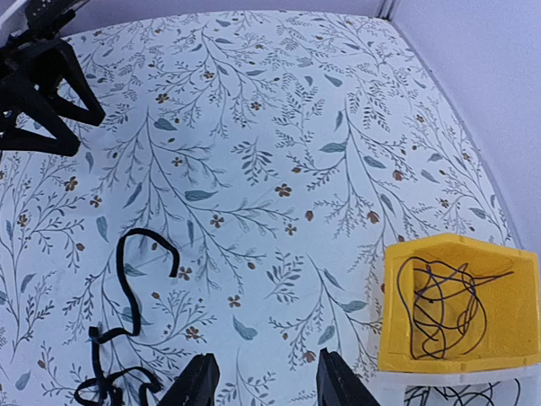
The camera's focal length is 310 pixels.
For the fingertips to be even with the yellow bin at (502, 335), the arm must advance 10.3 centimeters.
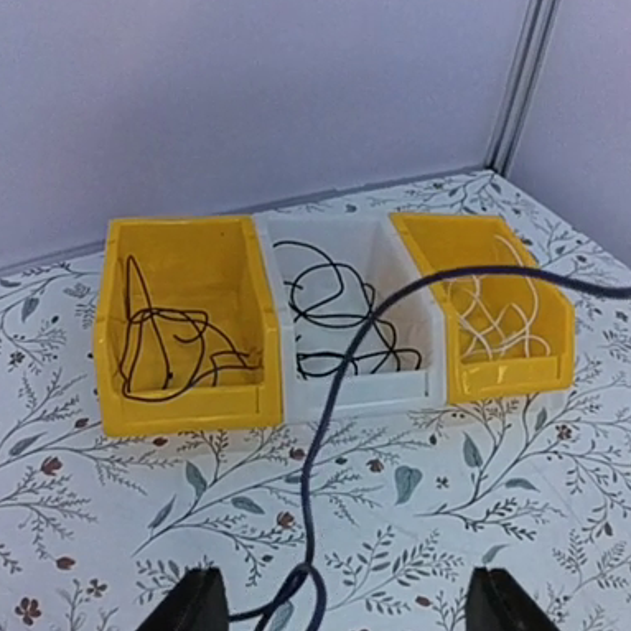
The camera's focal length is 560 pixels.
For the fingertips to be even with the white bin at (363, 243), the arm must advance 39.7 centimeters.
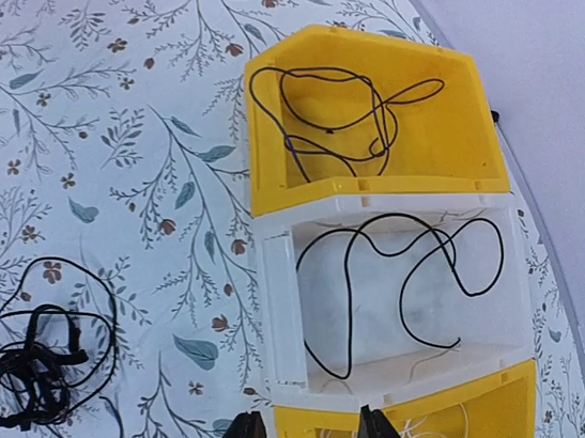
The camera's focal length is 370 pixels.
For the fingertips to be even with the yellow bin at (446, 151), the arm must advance 23.0 centimeters.
